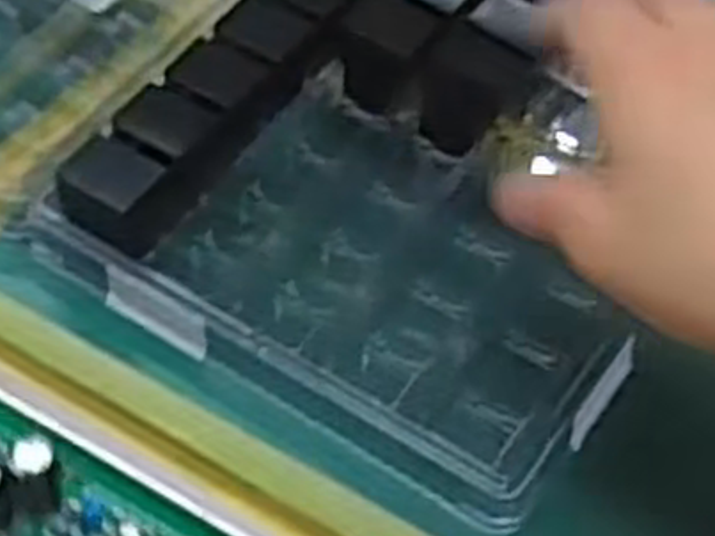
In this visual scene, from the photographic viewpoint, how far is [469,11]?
16.91 inches

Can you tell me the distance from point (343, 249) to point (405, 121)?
2.10 inches

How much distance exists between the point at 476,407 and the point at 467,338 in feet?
0.087

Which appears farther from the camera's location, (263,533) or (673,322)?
(263,533)

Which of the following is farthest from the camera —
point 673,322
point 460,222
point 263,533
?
point 460,222

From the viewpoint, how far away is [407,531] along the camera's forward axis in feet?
1.136

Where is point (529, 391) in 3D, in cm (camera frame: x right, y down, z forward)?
(4.9, 3.5, 37.3)

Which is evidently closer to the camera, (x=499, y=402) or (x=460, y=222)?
(x=499, y=402)

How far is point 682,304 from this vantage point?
0.949 ft

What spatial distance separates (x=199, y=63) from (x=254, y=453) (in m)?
0.133

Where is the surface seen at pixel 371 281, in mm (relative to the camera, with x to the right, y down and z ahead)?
(4, 4, 404)

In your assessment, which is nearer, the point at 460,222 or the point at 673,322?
the point at 673,322

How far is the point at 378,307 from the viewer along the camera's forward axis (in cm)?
39.8

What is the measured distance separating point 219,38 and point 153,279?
0.286 feet

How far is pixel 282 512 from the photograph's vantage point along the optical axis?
0.352 m

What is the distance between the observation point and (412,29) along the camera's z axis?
1.400 feet

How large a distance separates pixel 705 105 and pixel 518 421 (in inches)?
4.38

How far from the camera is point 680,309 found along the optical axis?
290mm

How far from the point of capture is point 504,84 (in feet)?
1.342

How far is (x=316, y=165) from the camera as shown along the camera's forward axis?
0.431 metres

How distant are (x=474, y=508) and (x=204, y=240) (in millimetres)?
121

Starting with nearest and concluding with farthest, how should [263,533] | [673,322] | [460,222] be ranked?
[673,322] < [263,533] < [460,222]

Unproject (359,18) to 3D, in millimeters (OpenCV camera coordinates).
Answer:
(1, -80, 429)
